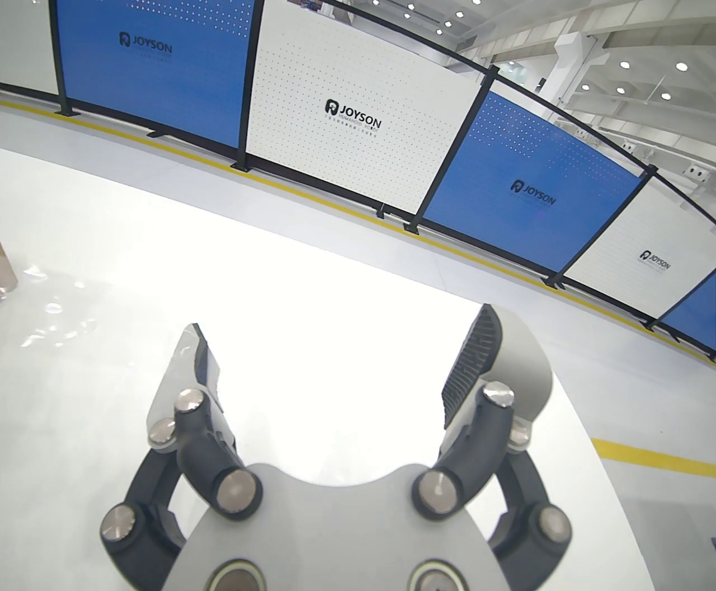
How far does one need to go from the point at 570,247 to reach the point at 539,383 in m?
2.491

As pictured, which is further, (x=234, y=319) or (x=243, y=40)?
(x=243, y=40)

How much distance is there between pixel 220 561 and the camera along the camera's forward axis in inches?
1.79

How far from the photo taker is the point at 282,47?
1298 mm

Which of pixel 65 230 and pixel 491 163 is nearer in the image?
pixel 65 230

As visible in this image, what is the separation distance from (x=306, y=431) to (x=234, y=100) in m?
1.926

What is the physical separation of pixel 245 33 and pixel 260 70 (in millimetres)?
178

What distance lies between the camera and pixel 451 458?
0.205 ft

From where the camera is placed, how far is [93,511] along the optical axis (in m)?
0.123

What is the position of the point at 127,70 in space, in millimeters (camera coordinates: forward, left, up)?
(1455, 1336, 1373)

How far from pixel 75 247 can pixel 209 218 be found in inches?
4.98

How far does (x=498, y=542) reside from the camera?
0.210 feet

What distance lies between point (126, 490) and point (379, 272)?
291 mm

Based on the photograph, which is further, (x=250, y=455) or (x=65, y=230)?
(x=65, y=230)

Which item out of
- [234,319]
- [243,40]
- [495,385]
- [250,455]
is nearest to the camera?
[495,385]

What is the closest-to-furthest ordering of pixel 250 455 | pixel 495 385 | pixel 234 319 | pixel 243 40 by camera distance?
pixel 495 385 < pixel 250 455 < pixel 234 319 < pixel 243 40

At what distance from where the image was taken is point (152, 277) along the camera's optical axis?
0.762 ft

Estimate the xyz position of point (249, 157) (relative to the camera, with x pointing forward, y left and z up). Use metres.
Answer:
(1.725, 0.663, 0.915)

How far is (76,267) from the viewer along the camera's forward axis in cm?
21.5

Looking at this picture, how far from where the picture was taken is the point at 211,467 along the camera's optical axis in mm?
63

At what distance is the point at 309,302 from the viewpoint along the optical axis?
0.270 metres

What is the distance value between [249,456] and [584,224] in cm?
249.4

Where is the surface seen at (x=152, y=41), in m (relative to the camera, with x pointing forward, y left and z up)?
(1.346, 1.102, 1.442)
